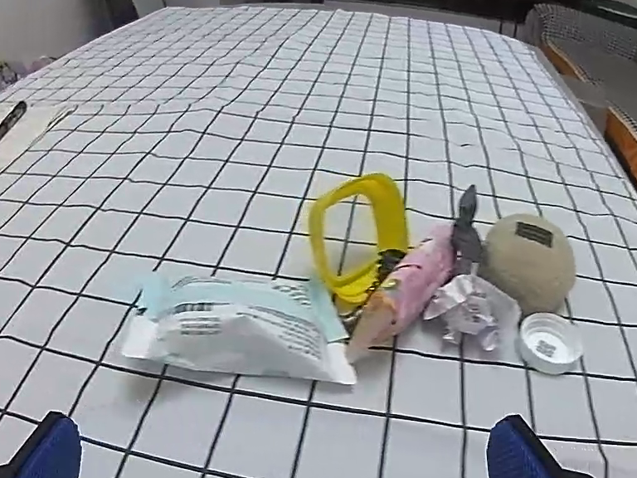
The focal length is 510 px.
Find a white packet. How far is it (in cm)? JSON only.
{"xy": [199, 324], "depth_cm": 23.8}
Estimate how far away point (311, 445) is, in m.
0.23
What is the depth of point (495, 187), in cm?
41.6
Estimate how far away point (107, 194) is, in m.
0.40
